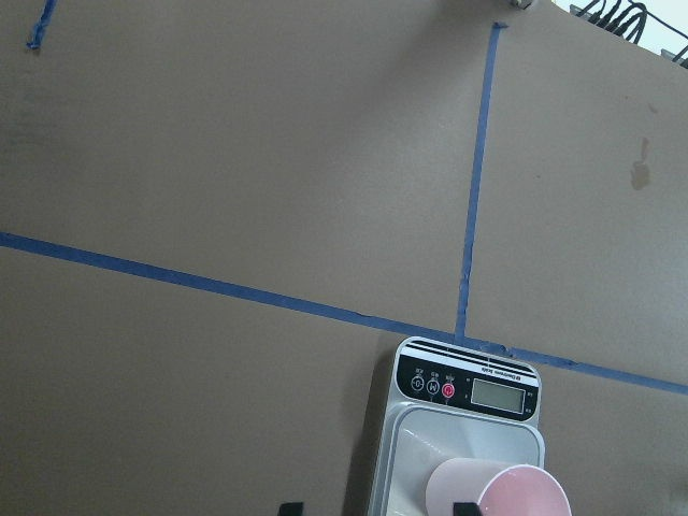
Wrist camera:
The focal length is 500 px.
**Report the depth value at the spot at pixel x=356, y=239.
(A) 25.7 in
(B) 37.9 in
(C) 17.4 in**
C

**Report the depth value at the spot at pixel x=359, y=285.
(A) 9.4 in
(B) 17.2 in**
B

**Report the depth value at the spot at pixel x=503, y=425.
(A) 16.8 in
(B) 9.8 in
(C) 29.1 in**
A

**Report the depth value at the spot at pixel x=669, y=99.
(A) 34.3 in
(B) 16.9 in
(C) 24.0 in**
C

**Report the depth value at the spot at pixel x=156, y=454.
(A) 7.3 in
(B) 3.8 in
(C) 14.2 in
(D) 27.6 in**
C

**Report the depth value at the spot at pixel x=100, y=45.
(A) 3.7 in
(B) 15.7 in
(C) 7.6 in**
B

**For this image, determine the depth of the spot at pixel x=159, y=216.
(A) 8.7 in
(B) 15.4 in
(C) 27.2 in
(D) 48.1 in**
B

